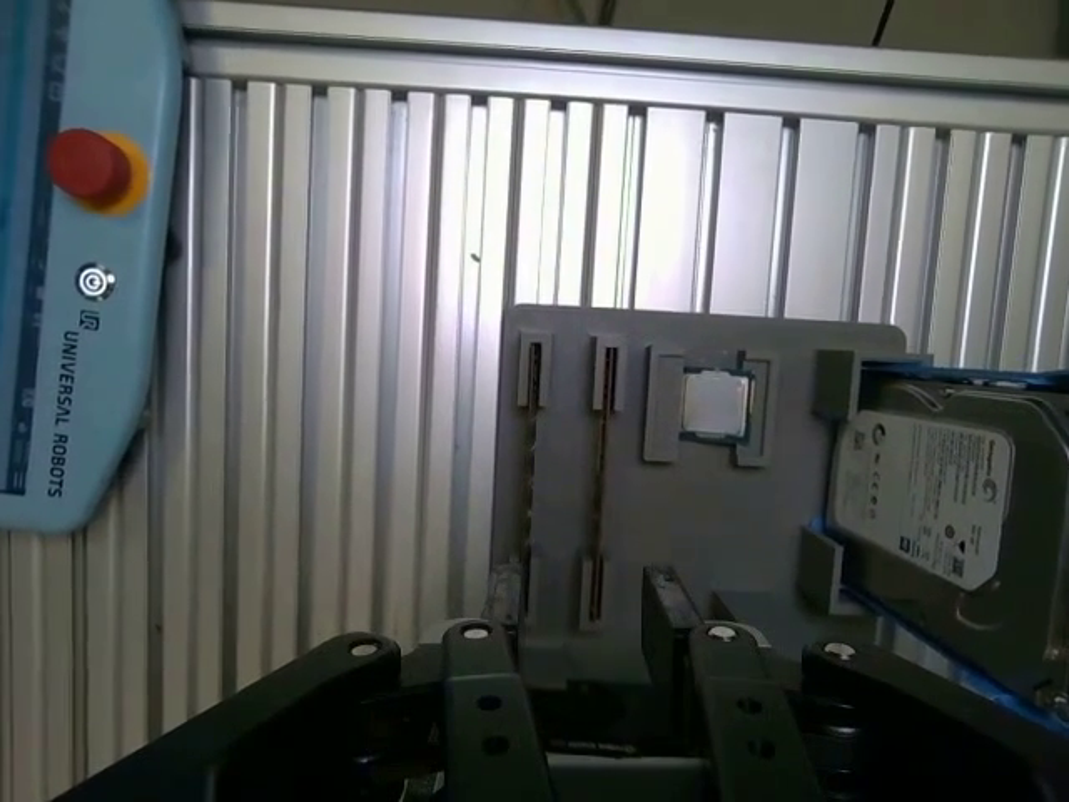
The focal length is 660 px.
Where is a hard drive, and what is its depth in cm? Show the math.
Location: (947, 488)
Endpoints: (948, 381), (948, 654)
Apparent size = 654 - 381 = 273 px
Real size: about 10.3 cm
Depth = focal length * real size / apparent size = 660 * 10.3 / 273 = 24.9 cm
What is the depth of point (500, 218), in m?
0.335
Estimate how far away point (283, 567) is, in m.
0.349
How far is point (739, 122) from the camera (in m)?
0.332
